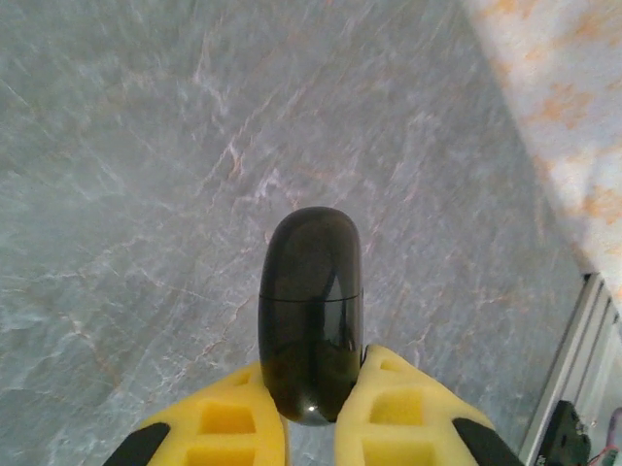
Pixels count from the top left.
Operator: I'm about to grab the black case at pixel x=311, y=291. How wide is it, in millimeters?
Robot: about 21 millimeters
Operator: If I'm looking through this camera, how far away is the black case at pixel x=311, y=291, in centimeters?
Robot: about 7.0 centimeters
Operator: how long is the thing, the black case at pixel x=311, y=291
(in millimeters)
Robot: about 44 millimeters
